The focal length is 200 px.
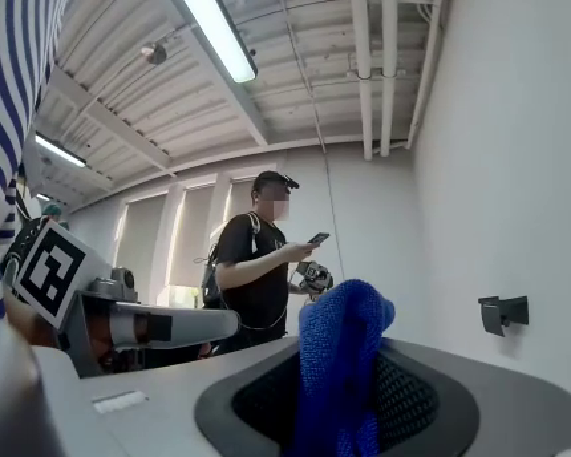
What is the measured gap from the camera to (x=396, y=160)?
6.237 feet

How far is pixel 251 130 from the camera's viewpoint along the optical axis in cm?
217.0

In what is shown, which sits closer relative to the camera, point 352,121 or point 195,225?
point 352,121

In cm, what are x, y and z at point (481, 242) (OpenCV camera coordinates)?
(88.9, 6.6, 64.1)

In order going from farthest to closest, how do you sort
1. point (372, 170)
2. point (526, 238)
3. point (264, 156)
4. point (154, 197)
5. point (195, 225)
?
point (154, 197) → point (195, 225) → point (264, 156) → point (372, 170) → point (526, 238)

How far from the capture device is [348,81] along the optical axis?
1.625 m

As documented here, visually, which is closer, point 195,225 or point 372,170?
point 372,170

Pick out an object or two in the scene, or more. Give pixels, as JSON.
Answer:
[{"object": "cloth", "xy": [337, 411]}]

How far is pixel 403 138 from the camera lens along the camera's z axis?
1.868 m

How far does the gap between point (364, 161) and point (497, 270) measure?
5.912ft

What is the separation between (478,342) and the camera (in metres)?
0.587

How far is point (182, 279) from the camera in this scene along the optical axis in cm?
279.5

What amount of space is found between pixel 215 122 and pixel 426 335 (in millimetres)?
3146

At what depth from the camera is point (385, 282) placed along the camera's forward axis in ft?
5.113

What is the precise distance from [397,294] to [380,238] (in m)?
0.540

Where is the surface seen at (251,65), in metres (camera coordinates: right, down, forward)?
(-0.329, -1.248, 1.353)

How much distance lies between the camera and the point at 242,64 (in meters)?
1.339

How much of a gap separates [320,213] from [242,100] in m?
1.412
